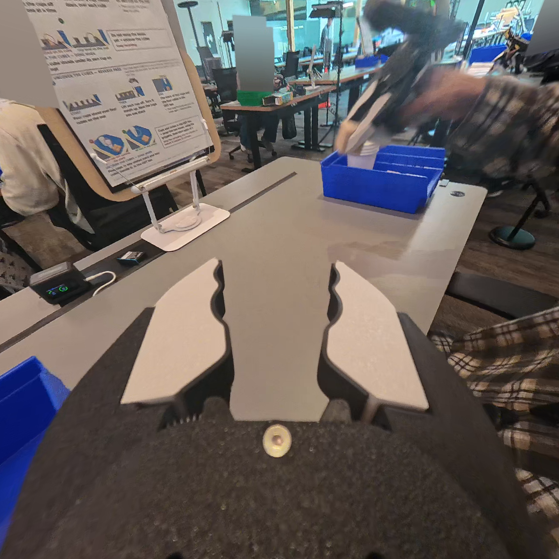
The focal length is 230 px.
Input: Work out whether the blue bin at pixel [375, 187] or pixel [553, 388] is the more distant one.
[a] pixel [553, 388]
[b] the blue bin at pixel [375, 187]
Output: [b] the blue bin at pixel [375, 187]
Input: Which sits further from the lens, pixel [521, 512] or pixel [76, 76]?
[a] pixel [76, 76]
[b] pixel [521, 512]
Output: [a] pixel [76, 76]
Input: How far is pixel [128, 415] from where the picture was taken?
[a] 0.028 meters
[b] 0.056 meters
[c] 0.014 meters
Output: [b] 0.056 meters
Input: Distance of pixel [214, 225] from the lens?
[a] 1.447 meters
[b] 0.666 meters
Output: [b] 0.666 meters
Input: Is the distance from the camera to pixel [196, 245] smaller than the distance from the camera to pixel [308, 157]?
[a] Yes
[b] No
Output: [a] Yes
